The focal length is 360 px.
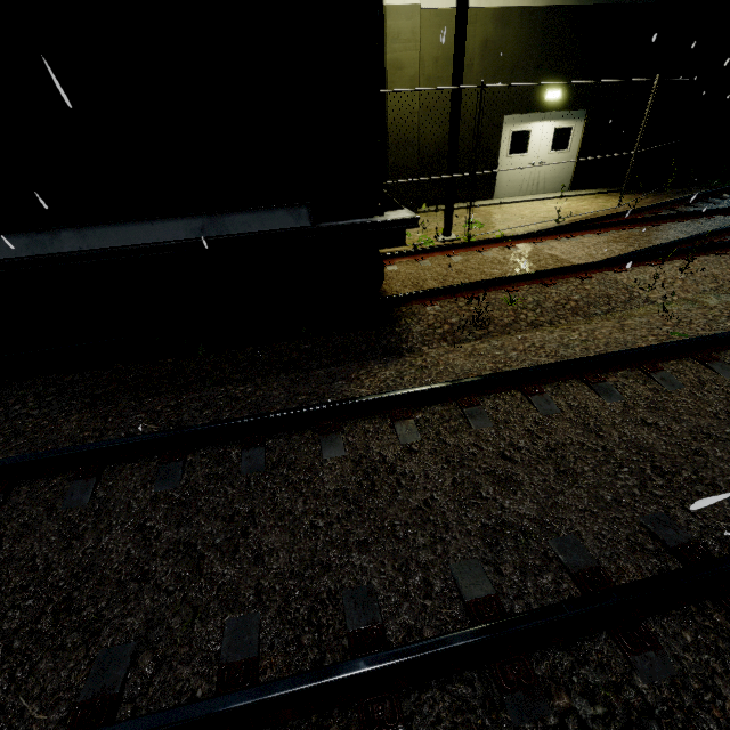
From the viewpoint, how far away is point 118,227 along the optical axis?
412 centimetres

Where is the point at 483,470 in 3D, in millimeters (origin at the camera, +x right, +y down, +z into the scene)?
(992, 887, 3068)

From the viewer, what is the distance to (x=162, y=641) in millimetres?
2158

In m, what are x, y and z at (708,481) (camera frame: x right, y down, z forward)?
(2.69, 0.91, 2.85)

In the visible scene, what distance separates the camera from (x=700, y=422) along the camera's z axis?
133 inches

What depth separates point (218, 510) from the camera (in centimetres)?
289

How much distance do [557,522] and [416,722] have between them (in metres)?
1.54

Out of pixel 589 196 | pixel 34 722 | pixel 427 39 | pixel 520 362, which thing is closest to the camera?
pixel 34 722

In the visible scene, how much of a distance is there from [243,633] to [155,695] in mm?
484

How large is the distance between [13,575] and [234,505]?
150 cm

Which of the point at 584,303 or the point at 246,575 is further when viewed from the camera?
the point at 584,303

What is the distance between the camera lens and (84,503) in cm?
301

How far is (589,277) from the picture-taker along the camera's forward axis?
6246 millimetres

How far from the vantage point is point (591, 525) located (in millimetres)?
2609

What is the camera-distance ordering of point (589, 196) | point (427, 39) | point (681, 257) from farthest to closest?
point (589, 196) → point (427, 39) → point (681, 257)

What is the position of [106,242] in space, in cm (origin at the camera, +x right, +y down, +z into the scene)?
(-290, -138, 409)

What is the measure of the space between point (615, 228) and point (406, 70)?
6976 millimetres

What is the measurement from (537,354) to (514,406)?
1161mm

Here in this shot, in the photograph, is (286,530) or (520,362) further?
(520,362)

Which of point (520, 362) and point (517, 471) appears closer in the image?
point (517, 471)

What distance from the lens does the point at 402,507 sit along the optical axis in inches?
111

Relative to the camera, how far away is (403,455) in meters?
3.25

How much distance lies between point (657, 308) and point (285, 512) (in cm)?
619
